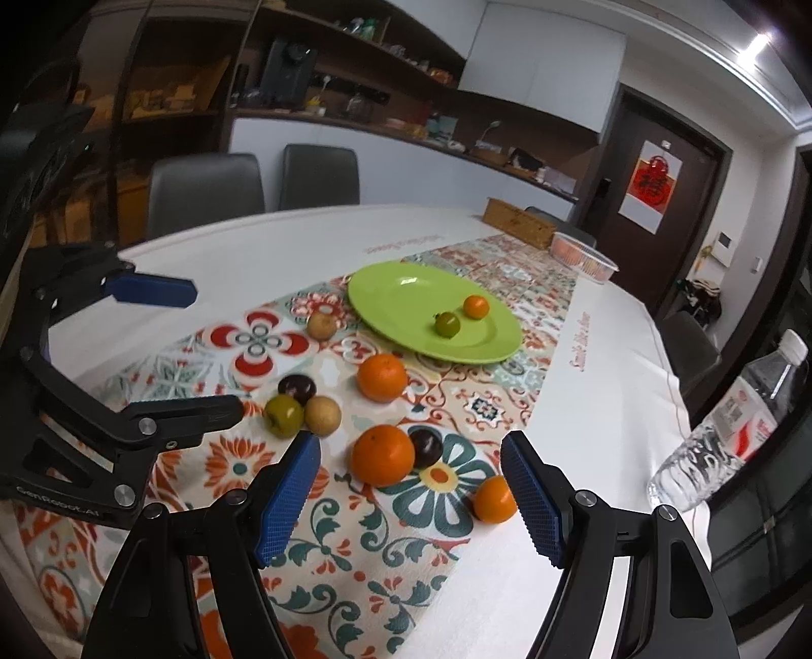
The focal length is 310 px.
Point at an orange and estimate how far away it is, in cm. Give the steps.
Pixel: (381, 456)
Edges: (360, 435), (403, 477)
Size in pixels = √((403 - 360)² + (477 - 435)²) = 60 px
True size ≈ 3.7 cm
Distance = focal length · true size / size in pixels = 310 · 3.7 / 60 = 19.1 cm
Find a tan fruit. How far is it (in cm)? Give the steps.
Pixel: (323, 412)
Edges: (308, 401), (336, 429)
Size in pixels = √((336 - 308)² + (429 - 401)²) = 40 px
True size ≈ 2.7 cm
Distance = focal length · true size / size in pixels = 310 · 2.7 / 40 = 20.9 cm
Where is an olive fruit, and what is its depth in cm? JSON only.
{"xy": [297, 385], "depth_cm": 21.3}
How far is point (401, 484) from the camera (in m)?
0.196
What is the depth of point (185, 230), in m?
0.661
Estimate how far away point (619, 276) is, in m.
1.969
